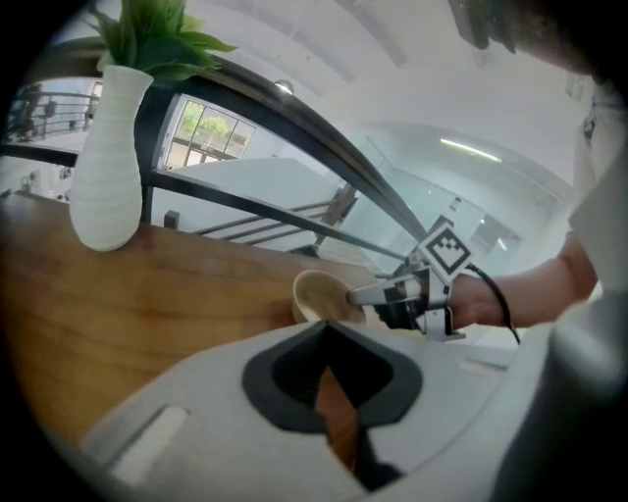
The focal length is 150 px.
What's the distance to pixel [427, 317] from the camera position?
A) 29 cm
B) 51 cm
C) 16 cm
C
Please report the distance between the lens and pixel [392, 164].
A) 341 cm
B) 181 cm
A
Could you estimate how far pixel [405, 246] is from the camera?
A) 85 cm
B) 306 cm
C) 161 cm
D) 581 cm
B
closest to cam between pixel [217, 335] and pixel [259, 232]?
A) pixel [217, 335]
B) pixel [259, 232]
A
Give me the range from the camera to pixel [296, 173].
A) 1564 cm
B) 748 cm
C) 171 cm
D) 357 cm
C
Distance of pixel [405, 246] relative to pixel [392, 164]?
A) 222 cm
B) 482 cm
A
